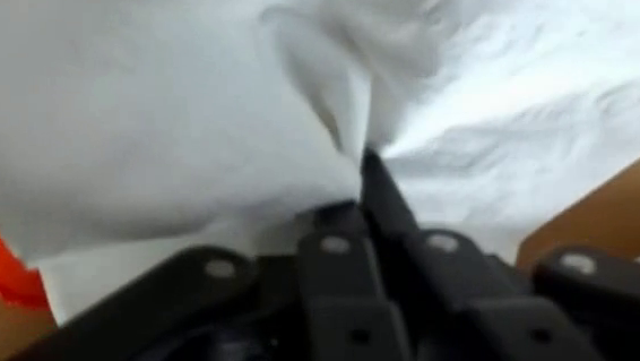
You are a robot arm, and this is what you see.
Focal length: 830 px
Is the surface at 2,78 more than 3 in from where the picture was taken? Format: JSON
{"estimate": true}
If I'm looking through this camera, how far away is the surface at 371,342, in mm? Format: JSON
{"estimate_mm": 100}
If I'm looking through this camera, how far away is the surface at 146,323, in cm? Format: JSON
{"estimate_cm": 10.7}
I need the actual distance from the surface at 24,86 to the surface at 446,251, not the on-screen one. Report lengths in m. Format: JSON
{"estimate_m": 0.081}
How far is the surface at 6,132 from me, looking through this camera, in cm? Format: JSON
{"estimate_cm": 15.2}
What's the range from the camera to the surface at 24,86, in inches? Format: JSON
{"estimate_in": 5.9}
